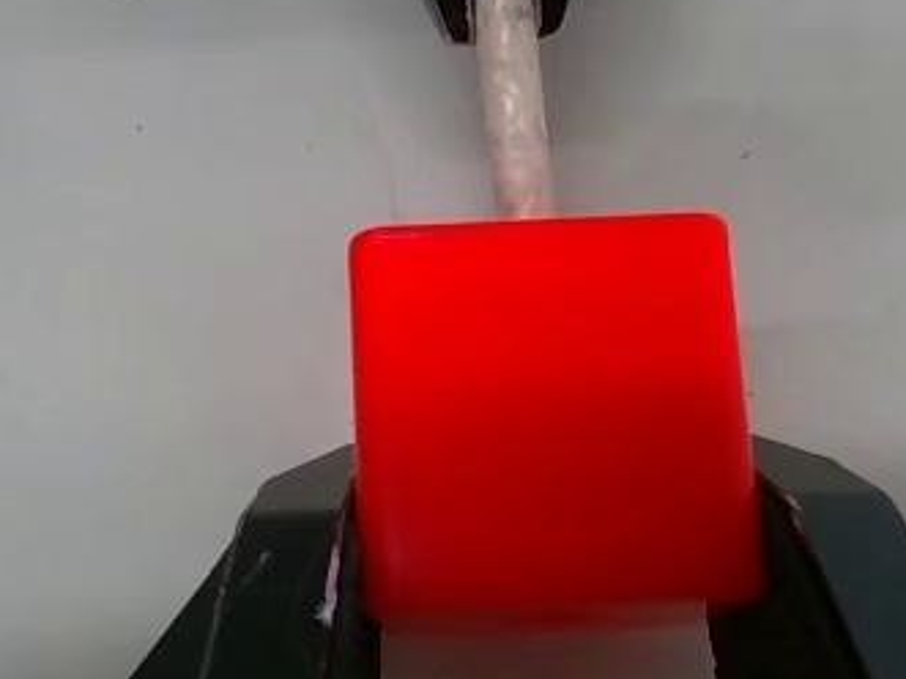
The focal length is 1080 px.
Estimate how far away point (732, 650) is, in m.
0.08
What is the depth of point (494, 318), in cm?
7.7
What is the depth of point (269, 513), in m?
0.08
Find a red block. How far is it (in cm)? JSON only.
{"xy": [551, 412], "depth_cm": 7.6}
